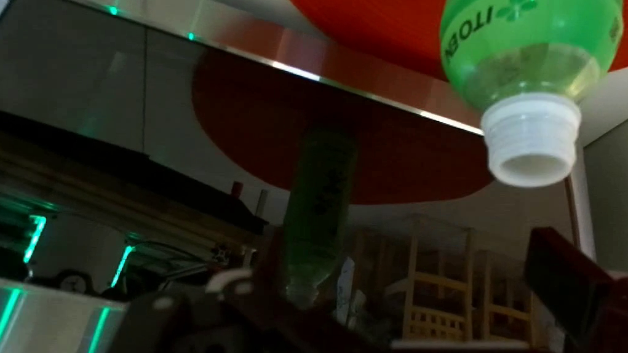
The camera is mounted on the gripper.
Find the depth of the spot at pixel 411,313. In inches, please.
It's about 12.4 inches away.
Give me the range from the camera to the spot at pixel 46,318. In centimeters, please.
Its depth is about 23.7 centimeters.
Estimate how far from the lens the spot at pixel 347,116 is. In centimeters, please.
Looks like 36.1 centimeters.
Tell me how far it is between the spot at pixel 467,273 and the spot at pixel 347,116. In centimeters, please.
It comes to 15.3 centimeters.
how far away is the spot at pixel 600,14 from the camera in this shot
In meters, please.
Looks like 0.150 meters.
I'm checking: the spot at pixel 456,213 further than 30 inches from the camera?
No
